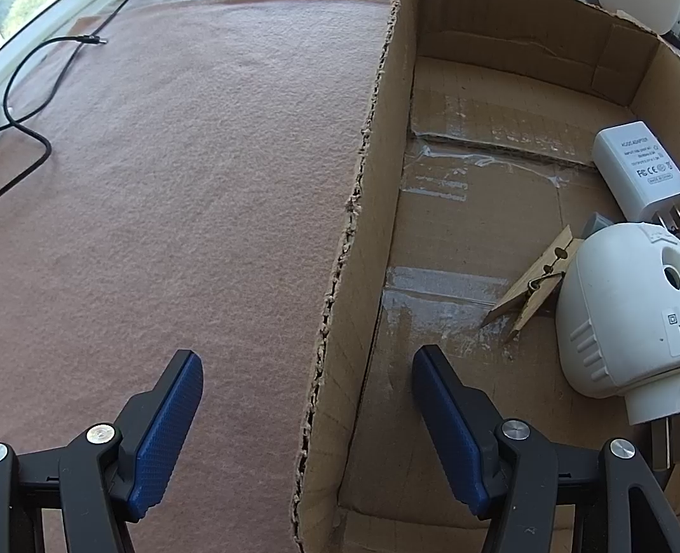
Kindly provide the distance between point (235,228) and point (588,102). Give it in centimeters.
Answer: 22.7 cm
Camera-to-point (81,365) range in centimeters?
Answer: 13.2 cm
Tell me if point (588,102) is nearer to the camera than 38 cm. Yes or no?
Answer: yes
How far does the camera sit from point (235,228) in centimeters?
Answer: 16.1 cm
